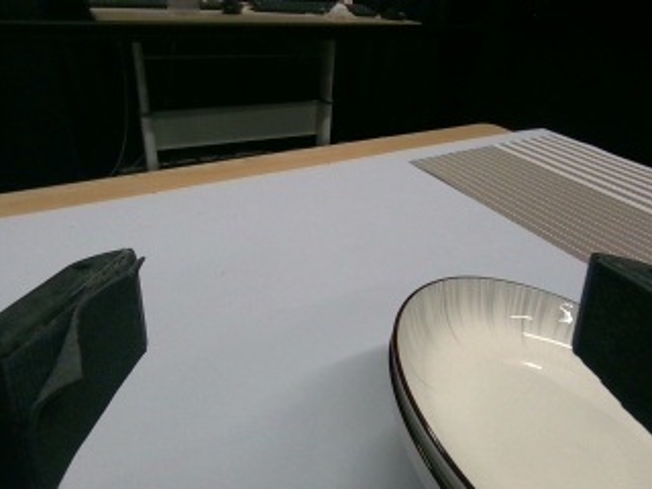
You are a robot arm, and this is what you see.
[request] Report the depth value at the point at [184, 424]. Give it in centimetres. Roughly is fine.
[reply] Looks like 22 cm.
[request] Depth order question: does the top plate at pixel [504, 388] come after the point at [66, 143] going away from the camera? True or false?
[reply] False.
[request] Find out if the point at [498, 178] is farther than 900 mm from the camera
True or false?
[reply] False.
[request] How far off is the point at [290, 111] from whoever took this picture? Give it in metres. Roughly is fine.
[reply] That's 1.82 m.
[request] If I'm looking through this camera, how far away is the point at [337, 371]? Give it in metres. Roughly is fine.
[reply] I'd estimate 0.26 m.
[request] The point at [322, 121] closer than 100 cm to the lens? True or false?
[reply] False.
